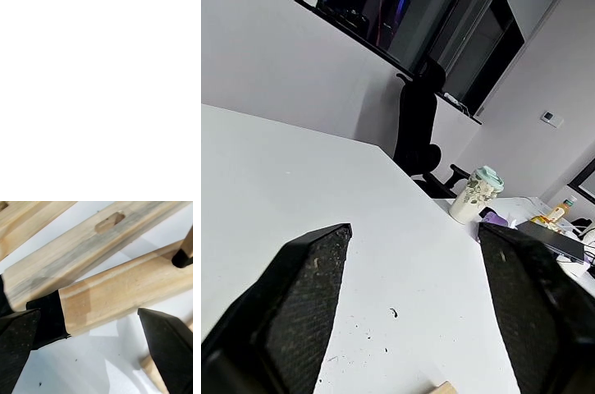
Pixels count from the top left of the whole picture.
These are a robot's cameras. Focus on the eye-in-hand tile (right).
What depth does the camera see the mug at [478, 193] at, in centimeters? Close to 61.0 cm.
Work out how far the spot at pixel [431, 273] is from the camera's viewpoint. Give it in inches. Roughly 15.9 in from the viewpoint.
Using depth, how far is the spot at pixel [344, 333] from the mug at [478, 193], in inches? I get 18.4 in.
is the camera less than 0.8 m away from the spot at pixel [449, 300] Yes
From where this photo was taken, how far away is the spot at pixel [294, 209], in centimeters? Maybe 36.1 cm.
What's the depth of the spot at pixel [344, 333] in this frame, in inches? About 9.7 in.
